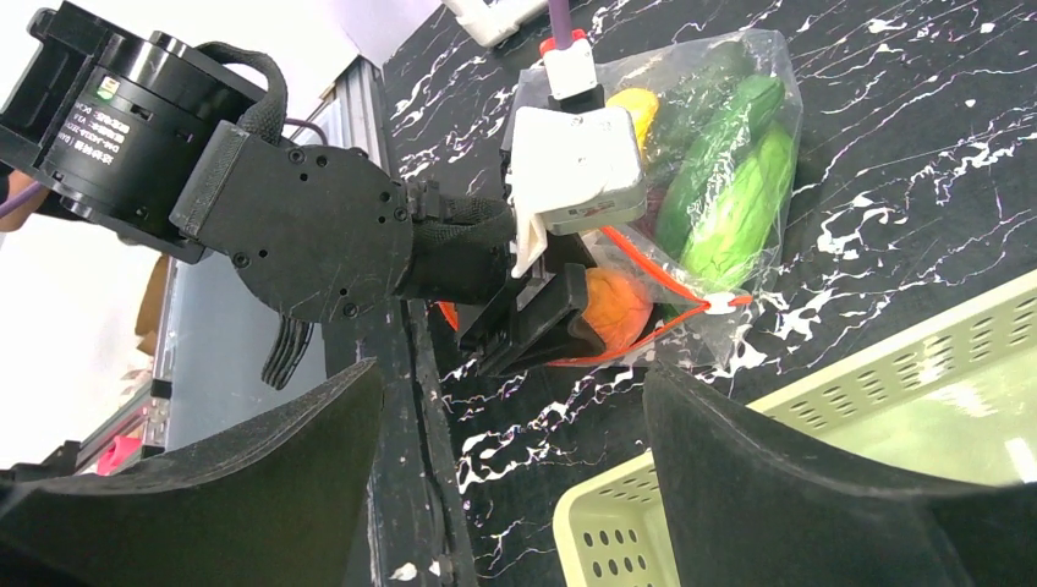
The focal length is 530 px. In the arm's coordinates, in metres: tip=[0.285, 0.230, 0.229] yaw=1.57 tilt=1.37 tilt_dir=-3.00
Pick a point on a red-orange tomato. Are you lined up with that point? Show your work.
Red-orange tomato: at (616, 312)
Going straight down, the gripper lands at: (728, 462)
Gap right in the image ≈ -0.040 m
Gap up in the image ≈ 0.090 m
Image right, in the arm's axes = (cos(yaw), sin(yaw)) = (cos(1.57), sin(1.57)) = (0.001, 1.000)
Image up, in the arm's axes = (-sin(yaw), cos(yaw)) = (-1.000, 0.001)
Move = gap right × image right + gap up × image up = -0.040 × (0.001, 1.000) + 0.090 × (-1.000, 0.001) = (-0.090, -0.040) m
Target = tip + move = (0.285, 0.230) + (-0.090, -0.040) = (0.195, 0.190) m
Distance to move = √((-0.090)² + (-0.040)²) = 0.098 m
Lined up (within 0.02 m)? 0.098 ≥ 0.02, so no
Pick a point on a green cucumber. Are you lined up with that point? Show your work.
Green cucumber: at (736, 125)
Going straight down, the gripper lands at: (728, 462)
Gap right in the image ≈ 0.056 m
Gap up in the image ≈ 0.175 m
Image right, in the arm's axes = (cos(yaw), sin(yaw)) = (cos(1.57), sin(1.57)) = (0.001, 1.000)
Image up, in the arm's axes = (-sin(yaw), cos(yaw)) = (-1.000, 0.001)
Move = gap right × image right + gap up × image up = 0.056 × (0.001, 1.000) + 0.175 × (-1.000, 0.001) = (-0.175, 0.056) m
Target = tip + move = (0.285, 0.230) + (-0.175, 0.056) = (0.110, 0.286) m
Distance to move = √((-0.175)² + 0.056²) = 0.184 m
Lined up (within 0.02 m)? 0.184 ≥ 0.02, so no
